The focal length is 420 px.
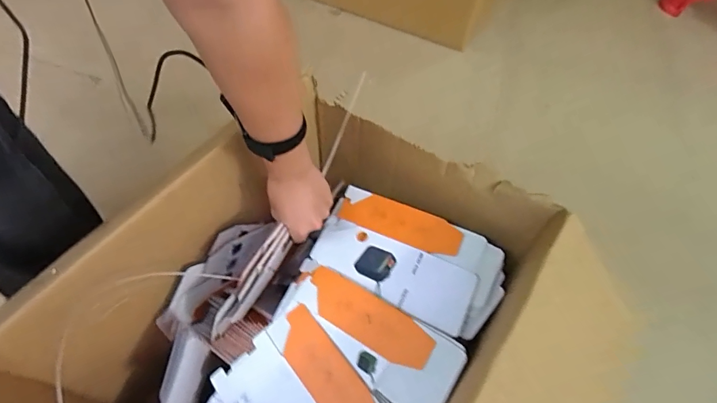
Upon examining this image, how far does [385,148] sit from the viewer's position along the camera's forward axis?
632 millimetres

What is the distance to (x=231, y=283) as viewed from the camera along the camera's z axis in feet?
2.260

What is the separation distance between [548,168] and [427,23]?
830mm

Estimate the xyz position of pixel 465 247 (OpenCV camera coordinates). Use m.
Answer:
(0.156, 0.068, 0.608)

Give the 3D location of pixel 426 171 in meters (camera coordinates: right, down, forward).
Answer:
(0.101, -0.044, 0.616)

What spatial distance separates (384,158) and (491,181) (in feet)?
0.549

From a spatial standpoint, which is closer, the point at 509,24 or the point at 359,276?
the point at 359,276

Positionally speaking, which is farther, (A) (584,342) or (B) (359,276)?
(A) (584,342)

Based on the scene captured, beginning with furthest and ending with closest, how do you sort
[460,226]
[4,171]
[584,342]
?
[584,342], [460,226], [4,171]

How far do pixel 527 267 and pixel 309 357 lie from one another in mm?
304

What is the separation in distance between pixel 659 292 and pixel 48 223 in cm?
165.2

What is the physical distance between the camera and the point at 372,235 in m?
0.616

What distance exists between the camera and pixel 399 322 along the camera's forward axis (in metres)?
0.538

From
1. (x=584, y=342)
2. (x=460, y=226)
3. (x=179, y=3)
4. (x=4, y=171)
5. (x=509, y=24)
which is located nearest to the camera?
(x=179, y=3)

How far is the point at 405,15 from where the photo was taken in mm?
1176

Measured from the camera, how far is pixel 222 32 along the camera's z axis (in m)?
0.314

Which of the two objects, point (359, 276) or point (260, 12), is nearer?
point (260, 12)

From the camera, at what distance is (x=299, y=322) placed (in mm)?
549

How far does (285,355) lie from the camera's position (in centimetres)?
53.8

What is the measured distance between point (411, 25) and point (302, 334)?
3.142ft

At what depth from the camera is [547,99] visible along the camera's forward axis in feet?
5.640

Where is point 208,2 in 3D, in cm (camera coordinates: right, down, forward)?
(-10.6, -14.1, 29.5)

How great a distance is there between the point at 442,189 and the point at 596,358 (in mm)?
549
